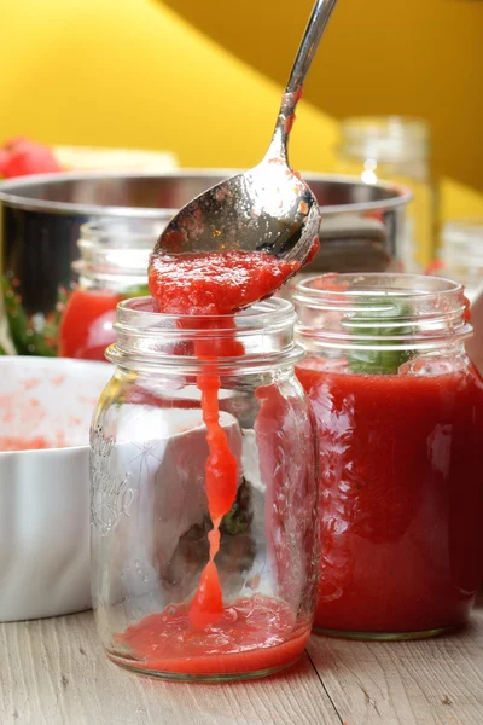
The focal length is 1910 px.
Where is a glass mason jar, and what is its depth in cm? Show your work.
Location: (178, 497)
Edge pixels: (203, 319), (203, 678)
Span in pixels = 678 − 319 = 359 px
Actual span ≈ 12.5 cm
Distance = focal length × actual span ÷ span in pixels = 1910 × 12.5 ÷ 359 = 66.5 cm
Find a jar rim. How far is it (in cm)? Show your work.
Location: (187, 320)
Edge pixels: (117, 318), (294, 315)
Span in pixels = √((294 − 117)² + (318 − 315)²) = 177 px
Actual span ≈ 6.0 cm
Distance = focal length × actual span ÷ span in pixels = 1910 × 6.0 ÷ 177 = 64.7 cm
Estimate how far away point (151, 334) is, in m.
0.65
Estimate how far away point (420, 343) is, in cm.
69.2
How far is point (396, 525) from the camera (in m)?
0.68
